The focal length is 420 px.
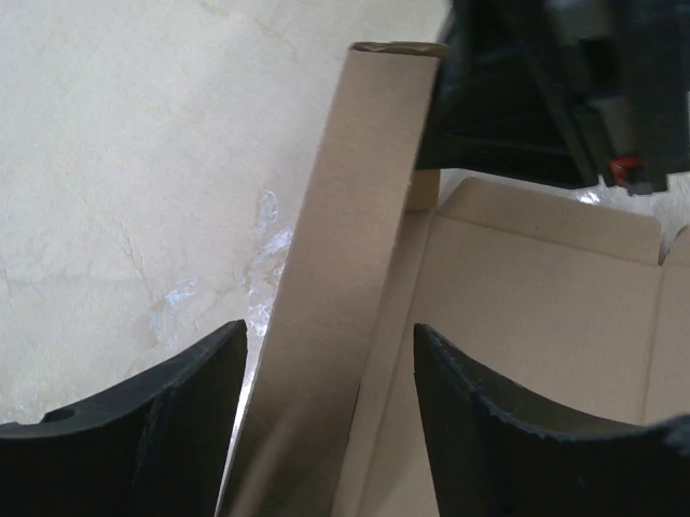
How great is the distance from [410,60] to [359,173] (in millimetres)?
39

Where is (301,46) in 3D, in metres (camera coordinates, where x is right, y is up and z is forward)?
(-0.033, 0.140, 0.272)

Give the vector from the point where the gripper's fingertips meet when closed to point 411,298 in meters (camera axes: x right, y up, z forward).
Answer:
(0.043, 0.003, 0.097)

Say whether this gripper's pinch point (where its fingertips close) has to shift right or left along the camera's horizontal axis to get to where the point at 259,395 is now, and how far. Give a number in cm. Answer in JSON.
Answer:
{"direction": "left", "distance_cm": 1.8}

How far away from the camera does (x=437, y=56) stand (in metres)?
0.126

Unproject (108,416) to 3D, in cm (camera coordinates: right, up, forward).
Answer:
(-4.1, -2.6, 6.9)

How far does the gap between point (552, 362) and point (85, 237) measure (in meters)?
0.300

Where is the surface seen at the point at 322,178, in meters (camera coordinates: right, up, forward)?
(-0.009, 0.025, 0.126)

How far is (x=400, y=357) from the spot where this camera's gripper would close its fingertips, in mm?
114

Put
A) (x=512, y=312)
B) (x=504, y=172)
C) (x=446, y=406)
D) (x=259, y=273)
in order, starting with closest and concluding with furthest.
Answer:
1. (x=446, y=406)
2. (x=504, y=172)
3. (x=512, y=312)
4. (x=259, y=273)

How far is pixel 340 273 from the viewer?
0.121 m

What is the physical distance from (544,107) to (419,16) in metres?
0.187

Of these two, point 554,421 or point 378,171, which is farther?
point 378,171

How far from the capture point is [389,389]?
9.87 inches

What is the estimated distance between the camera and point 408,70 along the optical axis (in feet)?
0.417

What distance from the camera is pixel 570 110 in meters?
0.103

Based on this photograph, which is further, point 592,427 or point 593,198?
point 593,198

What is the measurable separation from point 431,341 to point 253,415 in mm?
55

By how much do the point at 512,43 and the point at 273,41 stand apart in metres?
0.220

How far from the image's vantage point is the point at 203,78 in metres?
0.276

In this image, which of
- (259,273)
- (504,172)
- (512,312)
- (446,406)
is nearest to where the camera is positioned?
(446,406)

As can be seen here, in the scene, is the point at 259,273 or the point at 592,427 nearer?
the point at 592,427

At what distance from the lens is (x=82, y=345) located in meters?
0.273

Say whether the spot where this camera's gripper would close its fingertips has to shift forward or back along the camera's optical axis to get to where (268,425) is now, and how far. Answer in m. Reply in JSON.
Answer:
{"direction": "back", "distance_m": 0.029}

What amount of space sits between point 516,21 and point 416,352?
100 millimetres

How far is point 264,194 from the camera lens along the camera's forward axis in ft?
0.884

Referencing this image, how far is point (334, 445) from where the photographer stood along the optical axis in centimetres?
11.5
